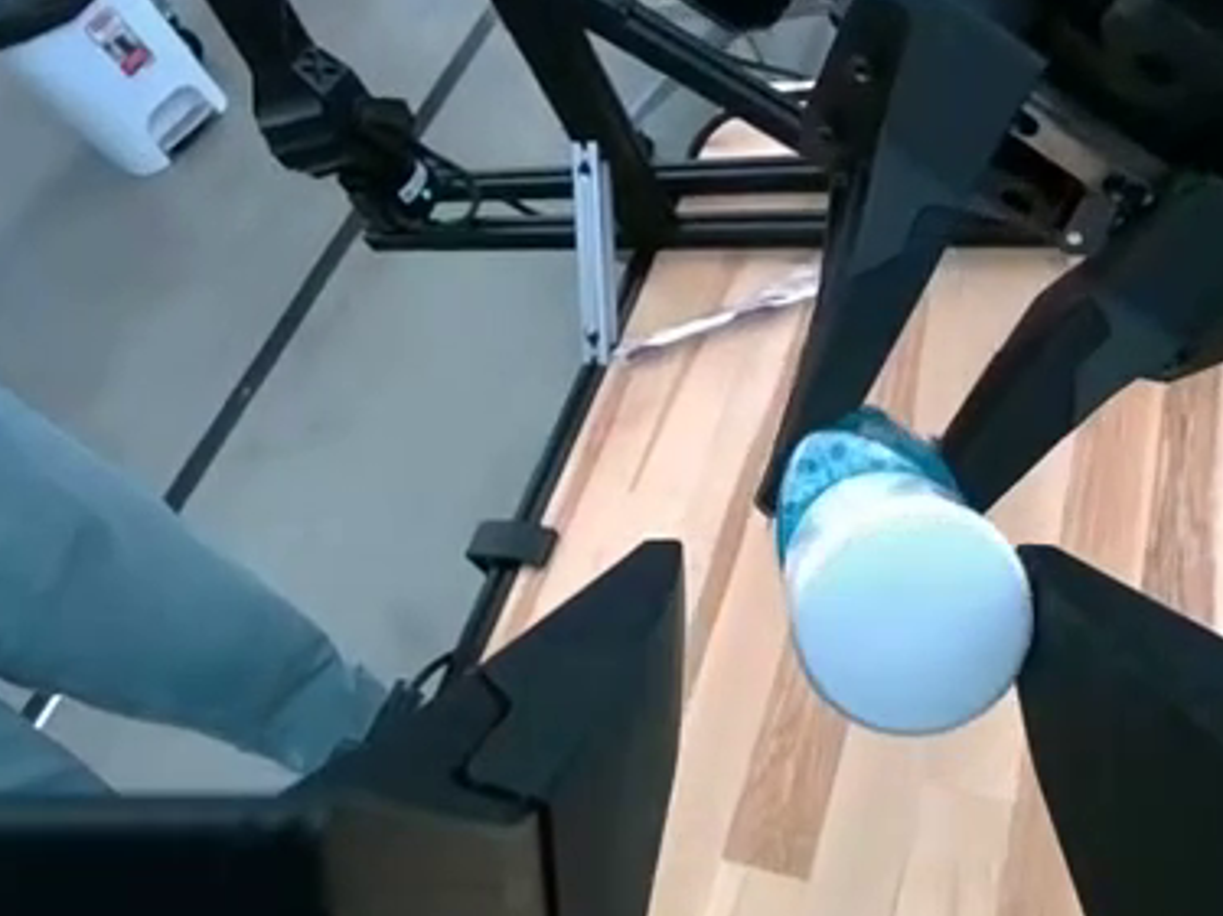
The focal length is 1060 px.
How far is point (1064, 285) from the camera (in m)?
0.17
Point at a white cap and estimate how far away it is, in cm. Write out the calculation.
Pixel: (908, 607)
Edges: (804, 670), (1017, 564)
Span in pixels = √((1017 − 804)² + (670 − 564)²) = 238 px
Physical span ≈ 2.2 cm
Distance = focal length × physical span ÷ span in pixels = 1060 × 2.2 ÷ 238 = 9.8 cm
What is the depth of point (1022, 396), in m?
0.16
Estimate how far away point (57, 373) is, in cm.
259.7
